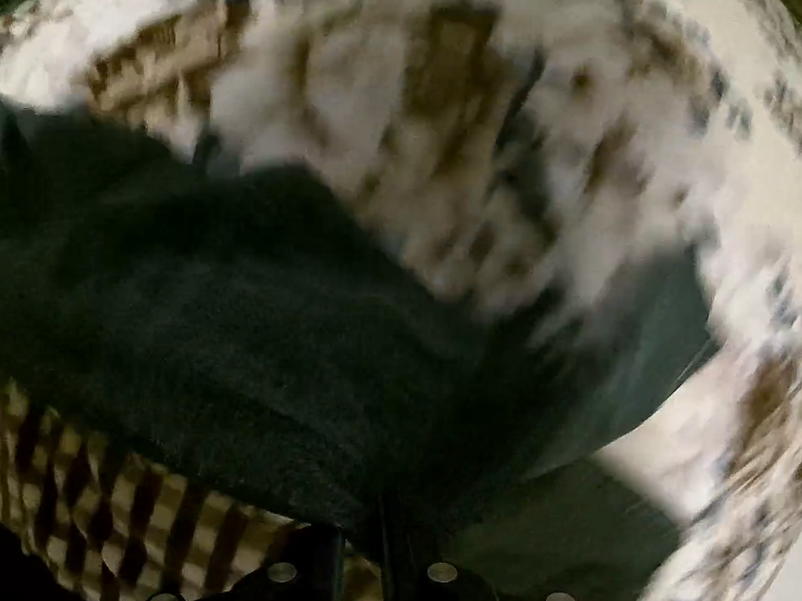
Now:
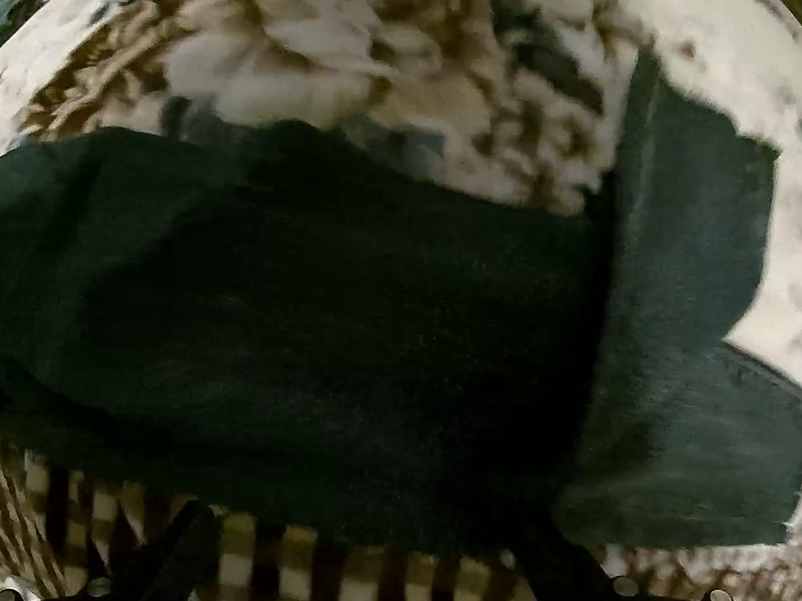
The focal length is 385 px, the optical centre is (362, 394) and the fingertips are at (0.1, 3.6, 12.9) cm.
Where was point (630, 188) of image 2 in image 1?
[549, 320]
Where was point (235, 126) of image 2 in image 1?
[247, 181]
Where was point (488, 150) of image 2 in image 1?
[440, 253]
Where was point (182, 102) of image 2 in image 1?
[216, 138]
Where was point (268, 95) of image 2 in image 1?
[284, 162]
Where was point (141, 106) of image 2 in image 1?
[183, 124]
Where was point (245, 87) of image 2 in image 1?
[270, 146]
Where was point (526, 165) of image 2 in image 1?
[466, 275]
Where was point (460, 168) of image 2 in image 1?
[412, 263]
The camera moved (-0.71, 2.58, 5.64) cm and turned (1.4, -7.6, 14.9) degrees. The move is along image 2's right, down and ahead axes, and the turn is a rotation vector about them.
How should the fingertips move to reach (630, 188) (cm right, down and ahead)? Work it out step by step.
Same point in image 1: (549, 320)
Lens distortion: too large to triangulate
Depth by eye ≈ 12.5 cm
Right of the camera ≈ 12.3 cm
Down from the camera ≈ -9.5 cm
Offset = (right, down, depth) - fingertips = (12.3, -9.5, 12.5) - (0.1, 3.6, 12.9) = (12.2, -13.1, -0.4) cm
Between the fingers? no
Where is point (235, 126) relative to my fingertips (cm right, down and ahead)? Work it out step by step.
Same point in image 1: (247, 181)
Lens distortion: too large to triangulate
Depth by eye ≈ 14.2 cm
Right of the camera ≈ -6.0 cm
Down from the camera ≈ -12.7 cm
Offset = (right, down, depth) - fingertips = (-6.0, -12.7, 14.2) - (0.1, 3.6, 12.9) = (-6.1, -16.3, 1.3) cm
Between the fingers? no
